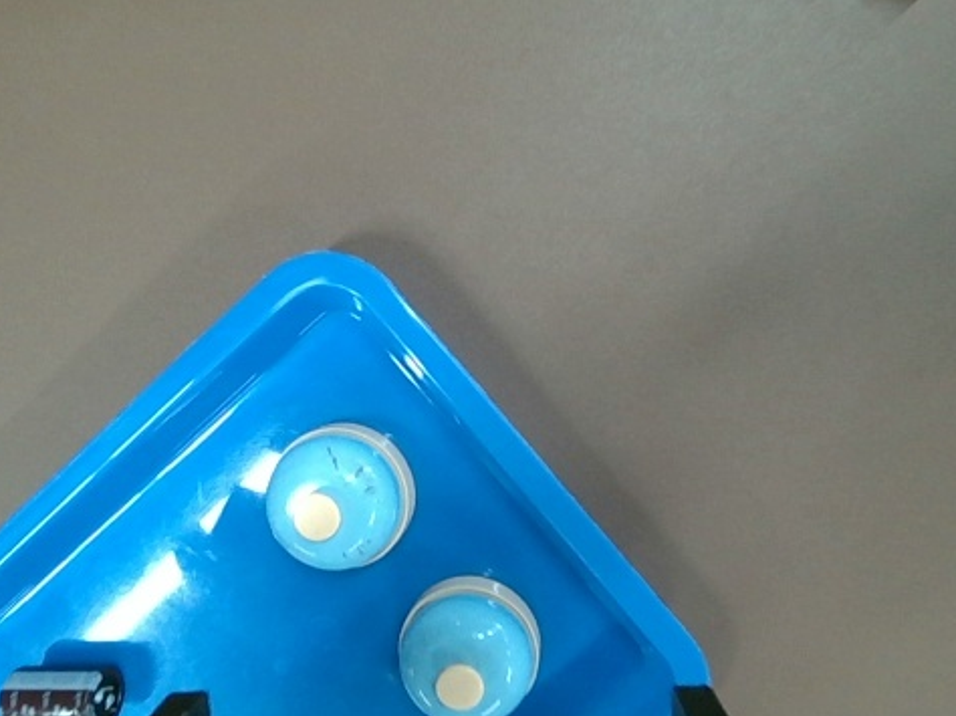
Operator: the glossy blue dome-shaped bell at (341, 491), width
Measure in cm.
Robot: About 6.3 centimeters
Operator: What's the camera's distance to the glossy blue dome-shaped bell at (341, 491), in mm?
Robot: About 323 millimeters
